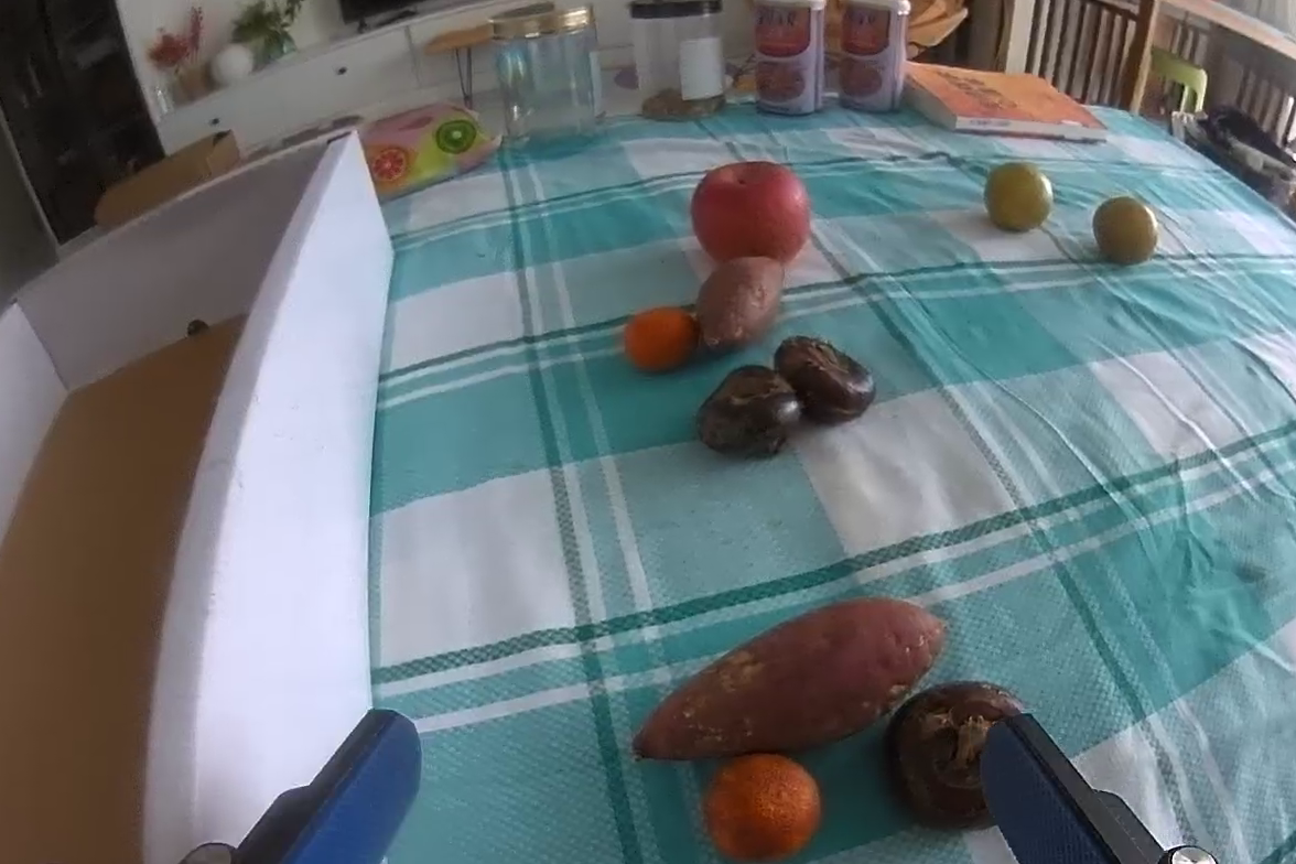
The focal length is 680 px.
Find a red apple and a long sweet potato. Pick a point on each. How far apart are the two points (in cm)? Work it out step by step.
Red apple: at (751, 207), depth ≈ 33.1 cm
Long sweet potato: at (830, 670), depth ≈ 18.5 cm
Difference in the image plane ≈ 20.7 cm
Depth difference = 33.1 - 18.5 = 14.6 cm
Straight-line distance = sqrt(difference in the image plane^2 + depth difference^2) = sqrt(20.7^2 + 14.6^2) = 25.3 cm
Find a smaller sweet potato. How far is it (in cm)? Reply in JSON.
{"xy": [738, 298], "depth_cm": 29.9}
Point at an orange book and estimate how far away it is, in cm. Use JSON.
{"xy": [1002, 104], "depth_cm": 53.5}
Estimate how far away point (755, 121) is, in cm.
53.6
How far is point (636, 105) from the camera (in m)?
0.552
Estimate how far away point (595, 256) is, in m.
0.389
